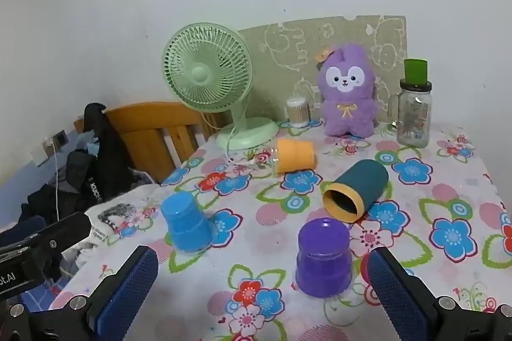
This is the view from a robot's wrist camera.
For someone standing behind the camera and facing the same way, is the green fan at x=207, y=63 to their left or right of the purple plush toy at x=346, y=77?
Answer: left
In a re-render with exponential distance fog, which would show stronger contrast, the purple cup at x=323, y=263 or the green fan at x=207, y=63?
Answer: the purple cup
Is the arm more likely to bump nearby things while moving the purple cup at x=323, y=263 than while moving the purple plush toy at x=346, y=77?
Answer: no
Rotate the picture so its left edge becomes the top. Is the purple cup at x=323, y=263 now above or below the green fan at x=207, y=63?
Answer: below
Suppose both were swapped for identical balls at the same spots. Which ball would appear tinier, the blue cup at x=189, y=228 or the purple plush toy at x=346, y=77?
Answer: the purple plush toy
If someone assumed the purple plush toy at x=346, y=77 was exactly as large as the purple cup at x=323, y=263, would they underestimate or overestimate the size of the purple plush toy at x=346, y=77?
Answer: underestimate
